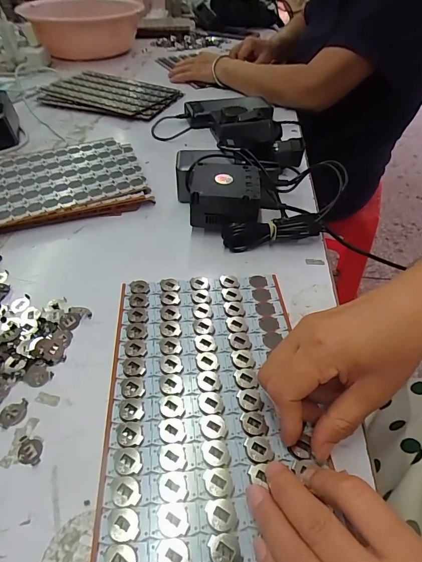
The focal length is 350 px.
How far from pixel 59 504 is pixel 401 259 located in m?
1.54

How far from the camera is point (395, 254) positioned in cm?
148.2

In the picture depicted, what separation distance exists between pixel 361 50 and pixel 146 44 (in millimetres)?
743

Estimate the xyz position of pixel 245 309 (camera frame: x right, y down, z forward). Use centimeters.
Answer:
(3.3, 2.8, 33.7)

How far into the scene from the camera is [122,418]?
0.26m

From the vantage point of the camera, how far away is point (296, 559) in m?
0.18

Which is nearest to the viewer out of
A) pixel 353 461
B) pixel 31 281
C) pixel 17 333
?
pixel 353 461

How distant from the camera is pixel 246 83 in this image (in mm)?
740

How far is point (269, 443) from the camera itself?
253 mm

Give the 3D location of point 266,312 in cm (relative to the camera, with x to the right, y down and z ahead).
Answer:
(5.3, 3.0, 33.6)

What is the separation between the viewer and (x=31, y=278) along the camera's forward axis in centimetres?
37.0

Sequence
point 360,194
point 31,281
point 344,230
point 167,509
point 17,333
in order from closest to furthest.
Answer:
point 167,509, point 17,333, point 31,281, point 360,194, point 344,230

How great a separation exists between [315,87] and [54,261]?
1.765 feet

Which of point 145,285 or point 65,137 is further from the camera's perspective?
point 65,137

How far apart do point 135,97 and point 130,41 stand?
1.578 feet

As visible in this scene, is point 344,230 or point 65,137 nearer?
point 65,137

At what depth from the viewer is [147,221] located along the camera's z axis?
442 mm

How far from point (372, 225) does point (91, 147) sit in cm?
79.5

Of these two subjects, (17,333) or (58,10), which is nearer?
(17,333)

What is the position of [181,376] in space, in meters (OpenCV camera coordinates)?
(-0.024, 0.078, 0.287)

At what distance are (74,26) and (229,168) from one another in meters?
0.73

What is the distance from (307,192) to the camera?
0.70 m

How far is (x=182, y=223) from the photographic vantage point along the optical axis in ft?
1.43
